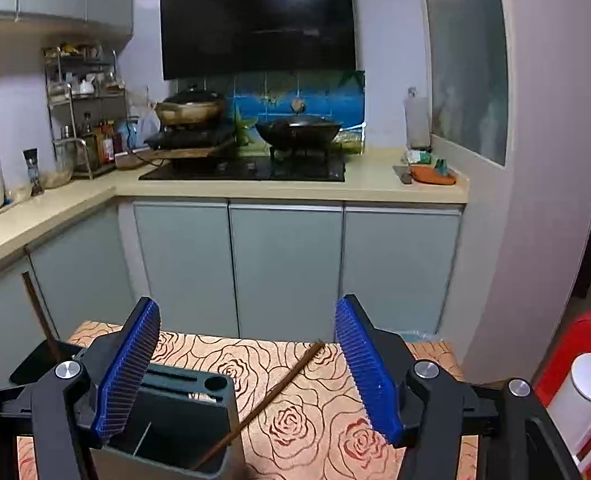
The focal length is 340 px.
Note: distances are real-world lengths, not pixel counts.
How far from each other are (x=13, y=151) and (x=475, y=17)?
1646mm

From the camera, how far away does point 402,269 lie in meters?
1.09

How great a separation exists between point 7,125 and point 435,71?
1.75 meters

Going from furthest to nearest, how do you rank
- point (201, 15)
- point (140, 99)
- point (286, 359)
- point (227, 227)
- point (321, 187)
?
point (140, 99) > point (201, 15) > point (227, 227) > point (321, 187) > point (286, 359)

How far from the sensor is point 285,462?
13.23 inches

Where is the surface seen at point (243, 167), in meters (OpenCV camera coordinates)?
(-0.190, -0.266, 1.226)

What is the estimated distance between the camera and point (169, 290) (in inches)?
49.30

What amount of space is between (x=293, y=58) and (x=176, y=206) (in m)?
0.77

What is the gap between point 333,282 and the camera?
3.731ft

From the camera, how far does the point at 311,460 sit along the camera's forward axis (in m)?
0.34

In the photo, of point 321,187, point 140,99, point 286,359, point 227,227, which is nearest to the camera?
point 286,359

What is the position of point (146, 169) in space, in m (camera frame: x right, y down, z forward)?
(-0.626, -0.297, 1.322)

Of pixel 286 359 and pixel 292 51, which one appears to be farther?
pixel 292 51

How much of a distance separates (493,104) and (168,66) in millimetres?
1306

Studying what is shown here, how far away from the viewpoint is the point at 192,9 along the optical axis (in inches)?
46.72

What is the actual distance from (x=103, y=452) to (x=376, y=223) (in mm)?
940

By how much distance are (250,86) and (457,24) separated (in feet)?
3.09

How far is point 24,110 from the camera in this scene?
957 millimetres

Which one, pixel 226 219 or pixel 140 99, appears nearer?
pixel 226 219

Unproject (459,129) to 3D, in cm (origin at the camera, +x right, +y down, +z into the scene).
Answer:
(57.8, -36.8, 104.1)

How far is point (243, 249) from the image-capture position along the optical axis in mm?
1130

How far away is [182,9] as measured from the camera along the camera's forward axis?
1.19 m

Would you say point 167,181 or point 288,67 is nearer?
point 167,181
